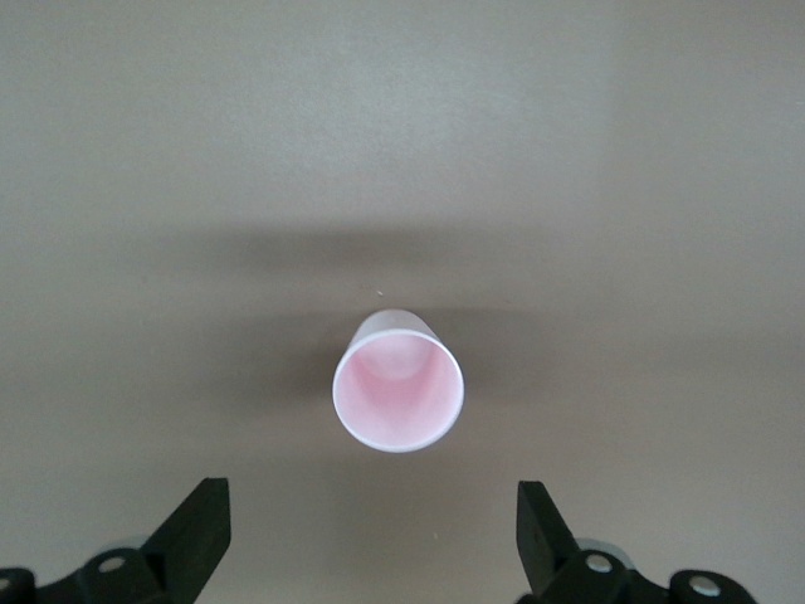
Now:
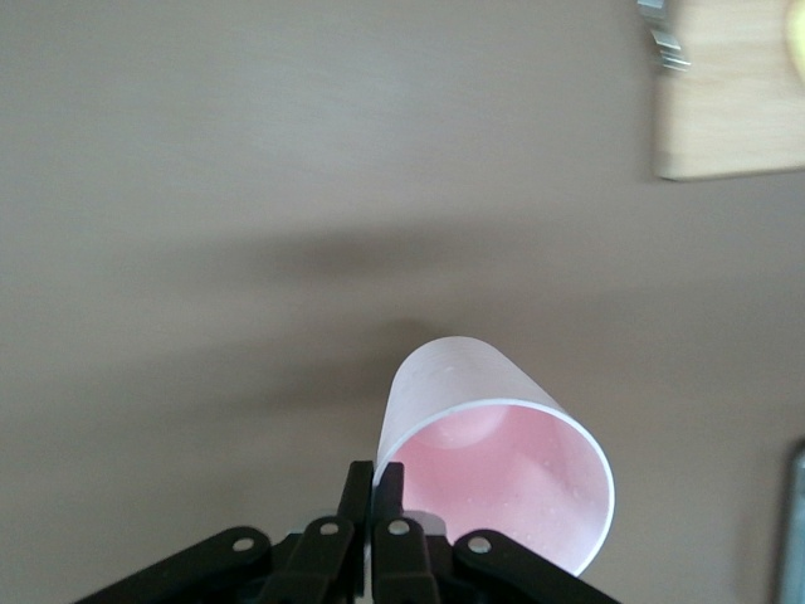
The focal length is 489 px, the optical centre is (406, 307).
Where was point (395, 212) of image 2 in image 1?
[704, 223]
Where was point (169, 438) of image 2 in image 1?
[486, 385]
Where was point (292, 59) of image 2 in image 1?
[659, 96]
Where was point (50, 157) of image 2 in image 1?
[464, 152]
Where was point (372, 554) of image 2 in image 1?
on the gripper
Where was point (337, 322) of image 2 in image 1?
[638, 306]
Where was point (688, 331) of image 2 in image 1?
out of view
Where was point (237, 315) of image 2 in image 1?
[565, 291]
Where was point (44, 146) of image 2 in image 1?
[462, 143]
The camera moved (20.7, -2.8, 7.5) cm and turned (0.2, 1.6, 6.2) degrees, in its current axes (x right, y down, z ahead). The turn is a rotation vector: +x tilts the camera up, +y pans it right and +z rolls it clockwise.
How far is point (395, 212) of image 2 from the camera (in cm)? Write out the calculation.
Same point in image 1: (704, 223)
Lens distortion: small
Without the rotation = (704, 223) rotated by (-0.2, -1.6, -6.2) degrees = (675, 196)
Shift in x = 675 - 395 = 280 px
Pixels from centre = 675 - 406 = 269 px
Depth = (focal length * move right - pixels from centre * move ahead) / shift = (489 * 20.7 - 269 * 7.5) / 280 = (10122.3 - 2017.5) / 280 = 8104.8 / 280 = 28.9 cm
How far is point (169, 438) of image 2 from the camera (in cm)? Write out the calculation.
Same point in image 1: (486, 385)
Lens distortion: small
Without the rotation = (486, 385) rotated by (-0.2, -1.6, -6.2) degrees = (480, 378)
Shift in x = 480 - 169 = 311 px
Pixels from centre = 480 - 406 = 74 px
Depth = (focal length * move right - pixels from centre * move ahead) / shift = (489 * 20.7 - 74 * 7.5) / 311 = (10122.3 - 555) / 311 = 9567.3 / 311 = 30.8 cm
